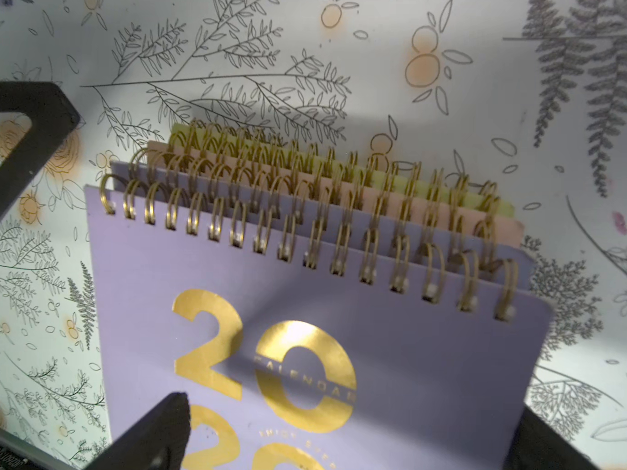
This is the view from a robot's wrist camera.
Between the point at (397,243) and the point at (44,115), the object deeper in the scene is the point at (44,115).
The point at (391,23) sits 11.7 centimeters from the camera.
The estimated depth of the point at (484,12) from the camera is 10.6 centimeters.
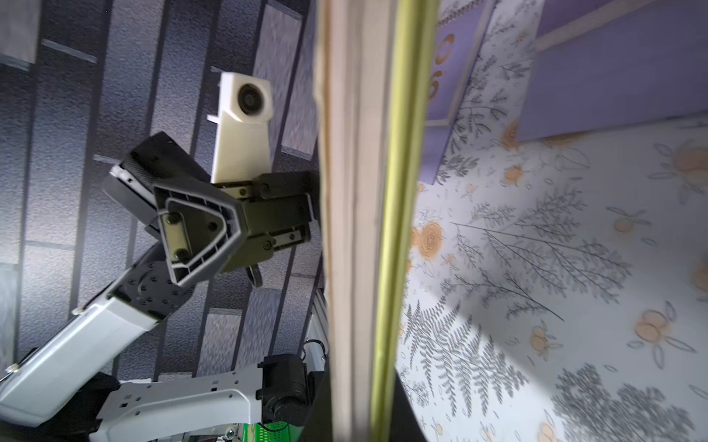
Between the point at (163,283) and the point at (63,115), the object deeper in the scene is the point at (63,115).
The point at (626,308) sits 14.7 centimeters from the camera.
The estimated depth of the point at (305,83) from the camera is 62.2 centimeters.
